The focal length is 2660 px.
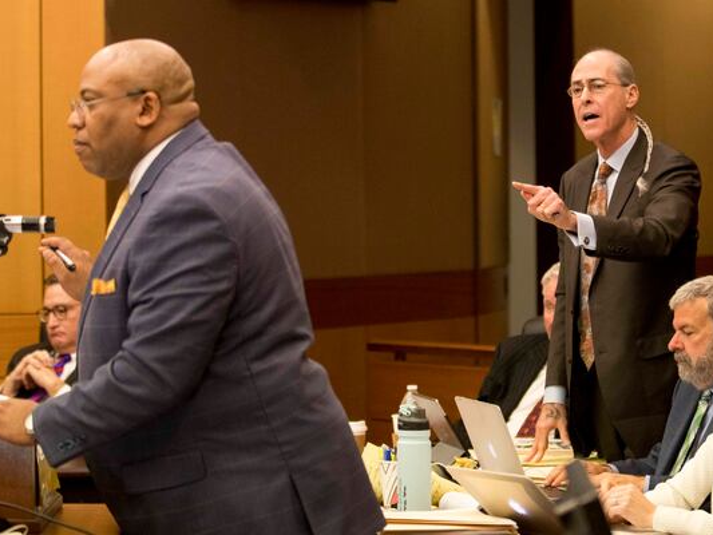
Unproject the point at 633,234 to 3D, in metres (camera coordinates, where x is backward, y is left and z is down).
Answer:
(-6.84, -0.71, -0.08)

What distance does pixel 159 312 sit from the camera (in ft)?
12.9

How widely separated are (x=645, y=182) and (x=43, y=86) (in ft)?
12.6

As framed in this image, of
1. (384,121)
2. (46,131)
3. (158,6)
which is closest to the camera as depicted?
(46,131)

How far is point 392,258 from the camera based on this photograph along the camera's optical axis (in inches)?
652

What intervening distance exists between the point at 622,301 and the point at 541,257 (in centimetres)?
1227

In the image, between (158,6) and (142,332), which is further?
(158,6)

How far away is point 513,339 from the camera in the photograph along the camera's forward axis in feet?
35.3

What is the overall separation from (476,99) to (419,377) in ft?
16.3

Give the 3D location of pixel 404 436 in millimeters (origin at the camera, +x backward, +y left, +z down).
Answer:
(-5609, -101, 356)

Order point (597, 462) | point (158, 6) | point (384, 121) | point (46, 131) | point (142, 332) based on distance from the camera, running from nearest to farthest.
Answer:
point (142, 332), point (597, 462), point (46, 131), point (158, 6), point (384, 121)

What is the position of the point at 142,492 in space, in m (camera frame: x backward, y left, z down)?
(-4.11, 0.33, 0.35)

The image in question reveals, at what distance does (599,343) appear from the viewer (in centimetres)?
731

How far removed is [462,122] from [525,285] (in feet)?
9.75

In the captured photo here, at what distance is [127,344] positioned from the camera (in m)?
3.97

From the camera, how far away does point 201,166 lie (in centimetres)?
414

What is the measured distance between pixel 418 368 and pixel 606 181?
17.9 ft

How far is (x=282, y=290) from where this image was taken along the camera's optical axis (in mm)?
4137

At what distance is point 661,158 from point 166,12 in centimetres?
678

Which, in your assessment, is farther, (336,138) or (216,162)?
(336,138)

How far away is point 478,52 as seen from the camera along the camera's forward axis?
17.6 metres

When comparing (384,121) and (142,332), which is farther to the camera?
(384,121)

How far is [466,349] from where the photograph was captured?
42.1 feet
